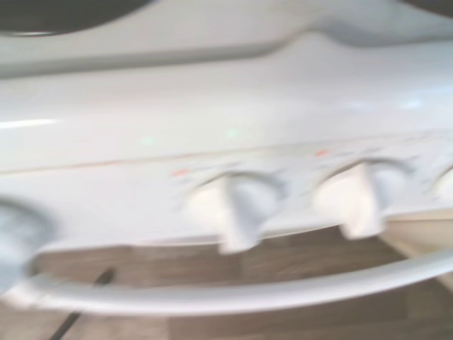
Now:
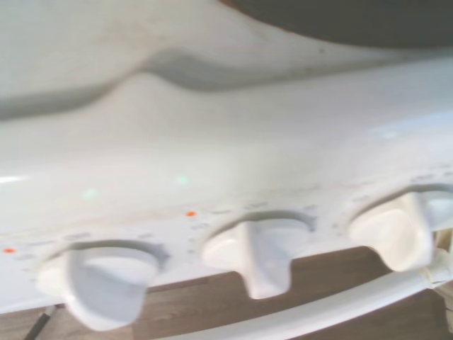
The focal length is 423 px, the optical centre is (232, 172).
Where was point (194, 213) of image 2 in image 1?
[323, 153]
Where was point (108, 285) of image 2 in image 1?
[245, 210]
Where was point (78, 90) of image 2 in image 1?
[252, 45]
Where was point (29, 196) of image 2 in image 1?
[219, 121]
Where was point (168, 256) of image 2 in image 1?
[286, 196]
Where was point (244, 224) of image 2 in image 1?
[361, 165]
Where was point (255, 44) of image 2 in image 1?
[389, 16]
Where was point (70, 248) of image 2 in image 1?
[223, 174]
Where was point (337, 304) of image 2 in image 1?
[404, 265]
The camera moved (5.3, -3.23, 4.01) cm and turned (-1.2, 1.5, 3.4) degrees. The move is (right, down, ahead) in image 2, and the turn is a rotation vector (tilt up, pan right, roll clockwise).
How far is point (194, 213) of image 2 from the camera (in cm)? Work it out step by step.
In image 1: (323, 153)
Lens distortion: small
Without the rotation = (323, 153) rotated by (1.2, -1.5, -3.4) degrees = (310, 139)
Parallax in x = 310 - 194 = 116 px
Pixels from centre = 310 - 232 = 78 px
Depth = (focal length * move right - pixels from centre * move ahead) / parallax = (423 * 5.3 - 78 * 4.01) / 116 = (2241.9 - 312.78) / 116 = 1929.12 / 116 = 16.6 cm
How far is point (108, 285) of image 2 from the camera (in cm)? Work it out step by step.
In image 1: (245, 210)
Lens distortion: small
Without the rotation = (245, 210) rotated by (1.2, -1.5, -3.4) degrees = (236, 201)
Parallax in x = 236 - 108 = 128 px
Pixels from centre = 236 - 232 = 4 px
Depth = (focal length * move right - pixels from centre * move ahead) / parallax = (423 * 5.3 - 4 * 4.01) / 128 = (2241.9 - 16.04) / 128 = 2225.86 / 128 = 17.4 cm
